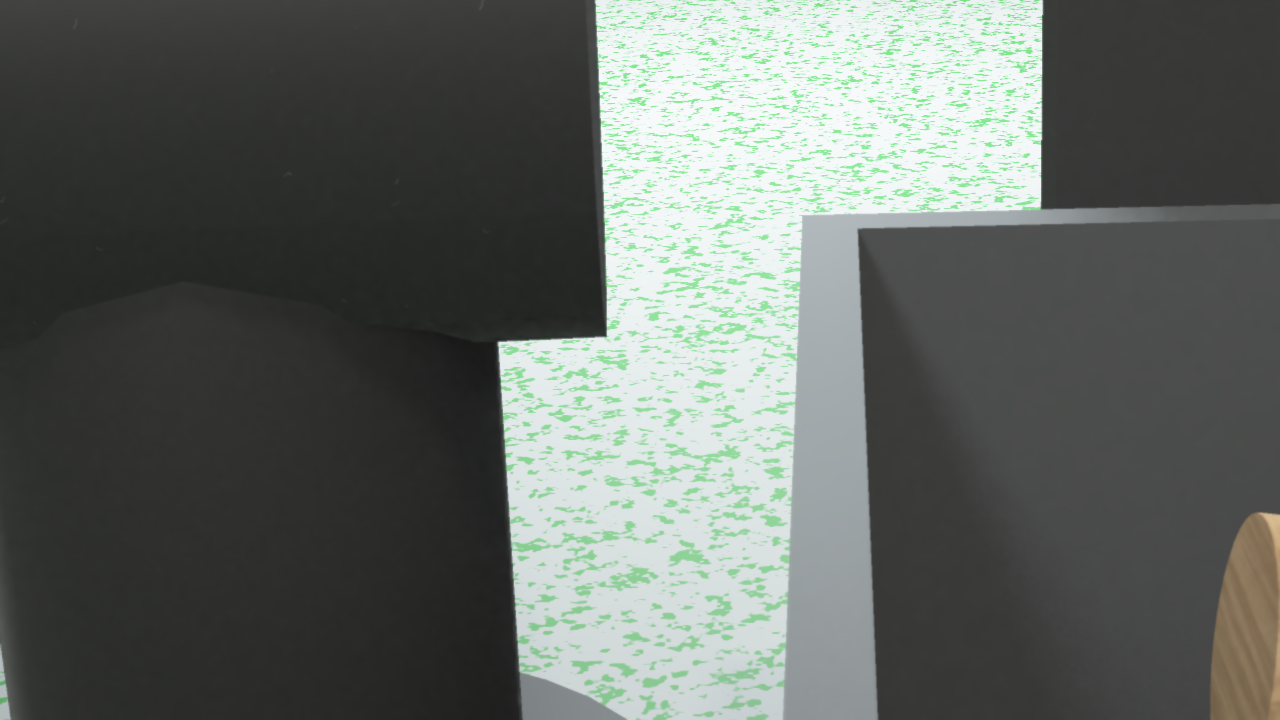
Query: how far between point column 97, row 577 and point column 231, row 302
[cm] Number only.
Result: 4.6
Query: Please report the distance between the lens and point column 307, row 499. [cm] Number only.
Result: 34.5
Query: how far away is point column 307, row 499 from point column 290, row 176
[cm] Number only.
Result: 5.1
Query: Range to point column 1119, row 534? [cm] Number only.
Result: 42.6
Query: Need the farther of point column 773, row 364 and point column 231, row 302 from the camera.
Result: point column 773, row 364
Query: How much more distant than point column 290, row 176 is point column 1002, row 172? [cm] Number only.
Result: 60.4
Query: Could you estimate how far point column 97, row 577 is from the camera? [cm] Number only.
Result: 34.9
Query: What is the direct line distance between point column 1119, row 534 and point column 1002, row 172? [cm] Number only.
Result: 50.8
